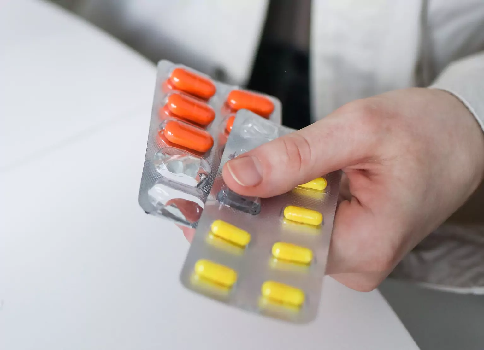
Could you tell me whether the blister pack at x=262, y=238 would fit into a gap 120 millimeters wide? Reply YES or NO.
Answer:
YES.
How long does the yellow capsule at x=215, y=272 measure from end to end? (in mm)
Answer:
Around 16 millimeters.
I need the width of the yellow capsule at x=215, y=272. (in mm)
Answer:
Around 7 millimeters.
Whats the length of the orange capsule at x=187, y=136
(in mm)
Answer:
Around 23 millimeters.
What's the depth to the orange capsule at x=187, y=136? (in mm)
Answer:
Around 264 millimeters.
